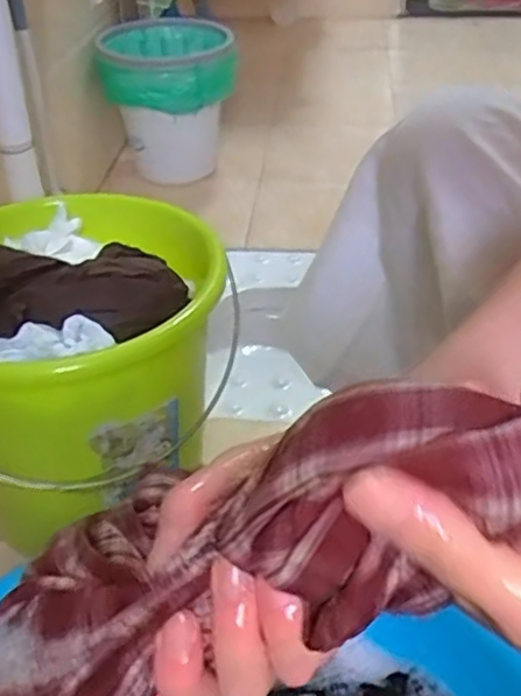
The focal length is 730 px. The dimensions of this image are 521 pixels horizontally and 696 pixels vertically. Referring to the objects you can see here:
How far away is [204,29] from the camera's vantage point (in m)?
1.436

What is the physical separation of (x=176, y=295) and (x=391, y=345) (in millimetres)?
210

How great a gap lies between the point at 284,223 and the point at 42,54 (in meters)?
0.507

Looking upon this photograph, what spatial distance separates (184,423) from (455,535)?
0.534 meters

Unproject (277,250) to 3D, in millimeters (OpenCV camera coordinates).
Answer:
(31, -171, 1269)

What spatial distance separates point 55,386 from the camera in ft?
1.935

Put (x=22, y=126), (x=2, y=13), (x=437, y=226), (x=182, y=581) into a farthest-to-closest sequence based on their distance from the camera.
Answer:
(x=22, y=126)
(x=2, y=13)
(x=437, y=226)
(x=182, y=581)

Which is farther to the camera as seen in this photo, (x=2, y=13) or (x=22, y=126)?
(x=22, y=126)

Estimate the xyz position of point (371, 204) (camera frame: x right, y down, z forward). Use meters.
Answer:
(0.088, -0.114, 0.576)

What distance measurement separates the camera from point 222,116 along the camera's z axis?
5.142ft

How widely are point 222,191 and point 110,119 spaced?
0.873ft

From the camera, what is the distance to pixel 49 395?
595 millimetres

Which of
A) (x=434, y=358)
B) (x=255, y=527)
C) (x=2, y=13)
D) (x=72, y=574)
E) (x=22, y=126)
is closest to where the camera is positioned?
(x=255, y=527)

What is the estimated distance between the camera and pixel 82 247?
79.3cm

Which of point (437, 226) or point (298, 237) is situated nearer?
point (437, 226)

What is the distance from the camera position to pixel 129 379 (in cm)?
61.8

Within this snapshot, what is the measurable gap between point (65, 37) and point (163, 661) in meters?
1.179

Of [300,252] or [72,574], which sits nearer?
[72,574]

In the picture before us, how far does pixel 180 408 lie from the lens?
705 millimetres

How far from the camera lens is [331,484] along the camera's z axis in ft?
0.696

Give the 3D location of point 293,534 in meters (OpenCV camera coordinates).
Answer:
(0.010, 0.054, 0.221)

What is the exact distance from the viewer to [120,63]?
1265mm

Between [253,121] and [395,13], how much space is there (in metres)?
1.039
